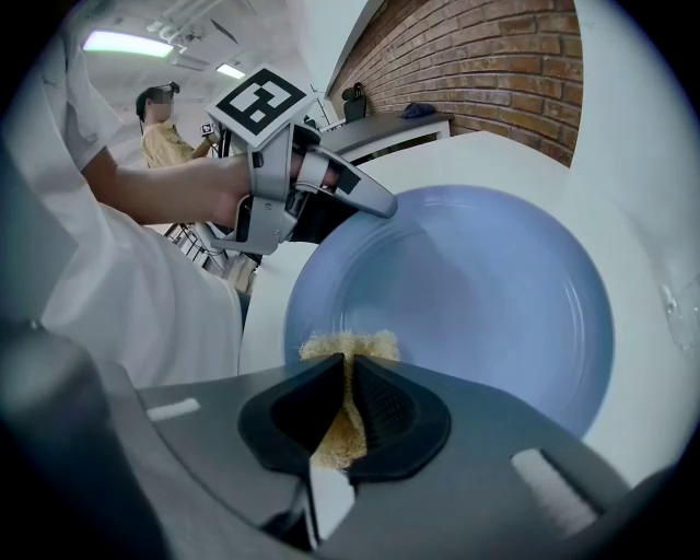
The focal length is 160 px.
Q1. Tell me the distance from the camera to point (x=316, y=119). A rough figure will do.
A1. 334 centimeters

Q2. Tell me the distance from the camera to point (x=356, y=311). A rough figure will do.
A2. 16 centimeters

Q3. Tell me the distance from the camera to the sponge near (x=348, y=351). A rough figure will do.
A3. 11 centimeters

Q4. Tell me the distance from the camera to the plate near (x=481, y=294). A rough figure will do.
A4. 12 centimeters

